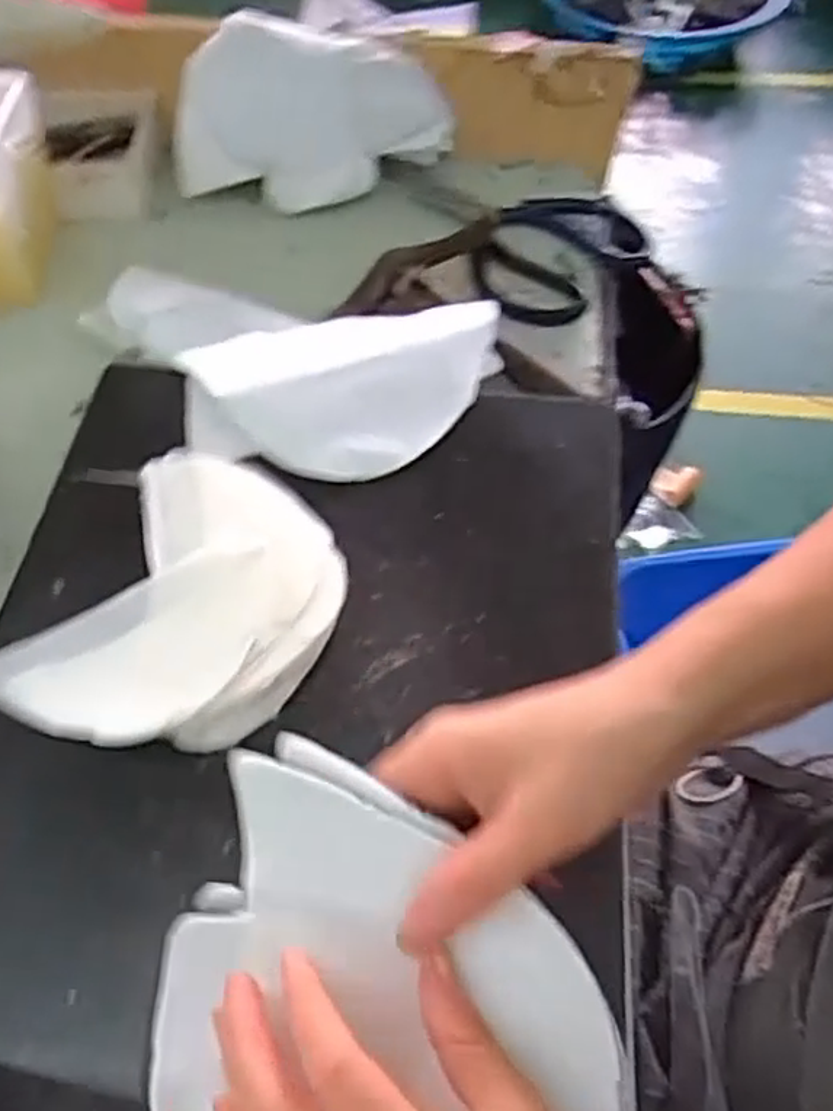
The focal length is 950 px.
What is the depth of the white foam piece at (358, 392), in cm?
53.7
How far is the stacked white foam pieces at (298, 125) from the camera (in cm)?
67.1
